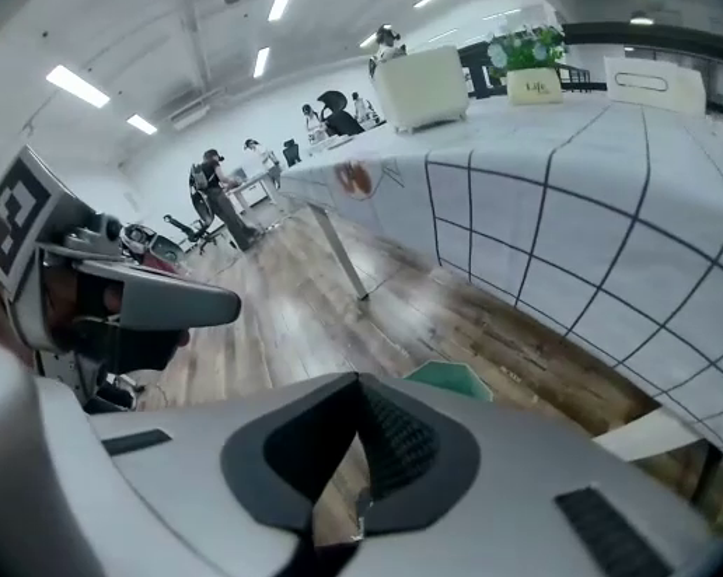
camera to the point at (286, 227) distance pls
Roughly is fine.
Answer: Around 2.57 m
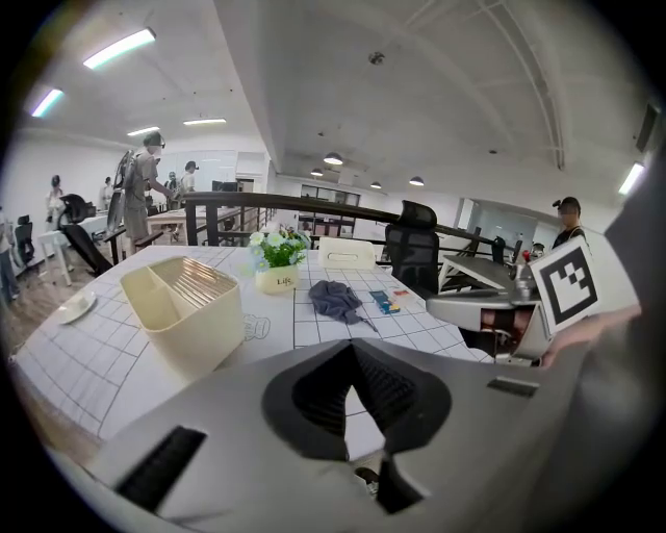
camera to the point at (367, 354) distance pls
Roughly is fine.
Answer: Around 0.08 m
